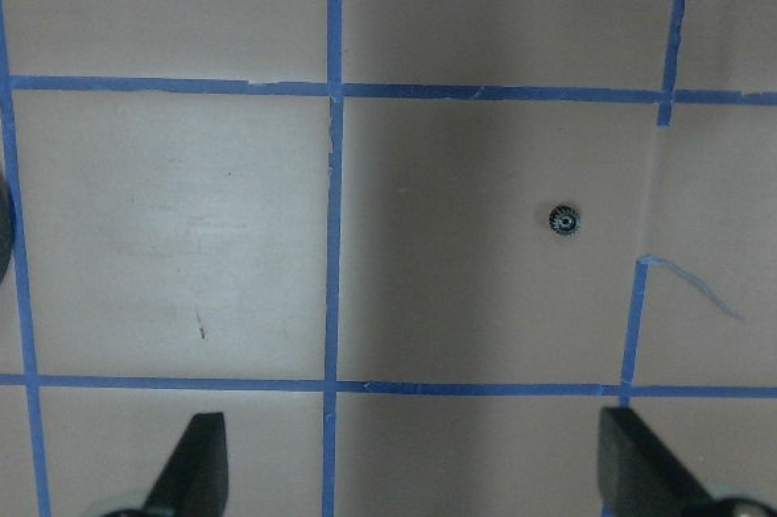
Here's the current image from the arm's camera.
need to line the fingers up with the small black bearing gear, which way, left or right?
right
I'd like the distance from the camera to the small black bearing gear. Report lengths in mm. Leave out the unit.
462
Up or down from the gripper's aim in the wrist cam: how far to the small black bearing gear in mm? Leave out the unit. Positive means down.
-11
